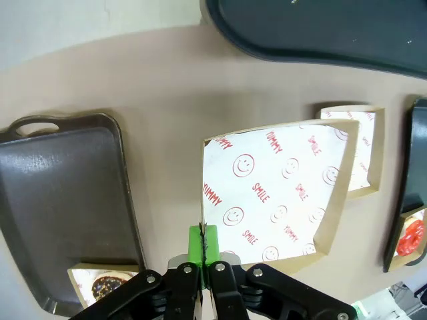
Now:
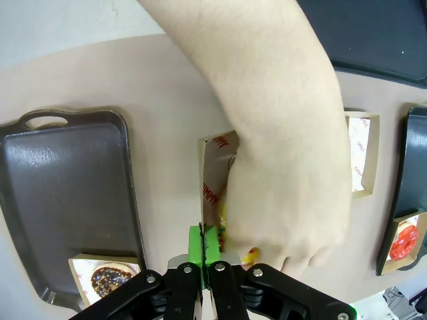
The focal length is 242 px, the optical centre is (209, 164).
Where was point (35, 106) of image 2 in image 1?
[25, 112]
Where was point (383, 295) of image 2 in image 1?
[389, 290]
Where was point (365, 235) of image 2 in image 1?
[371, 232]
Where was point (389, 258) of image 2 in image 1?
[396, 254]
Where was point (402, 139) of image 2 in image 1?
[407, 132]
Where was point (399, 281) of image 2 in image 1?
[406, 276]
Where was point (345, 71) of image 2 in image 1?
[349, 64]
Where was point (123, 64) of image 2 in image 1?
[114, 64]
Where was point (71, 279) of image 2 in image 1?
[72, 289]
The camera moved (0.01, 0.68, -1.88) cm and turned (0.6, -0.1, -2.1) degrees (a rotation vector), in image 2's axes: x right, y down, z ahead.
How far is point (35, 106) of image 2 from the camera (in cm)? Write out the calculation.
Same point in image 1: (25, 112)
Lens distortion: too large to triangulate
Depth by eye ≈ 31.4 cm
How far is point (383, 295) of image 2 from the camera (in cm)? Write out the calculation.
Same point in image 1: (389, 290)
Lens distortion: too large to triangulate
Depth by eye ≈ 62.6 cm
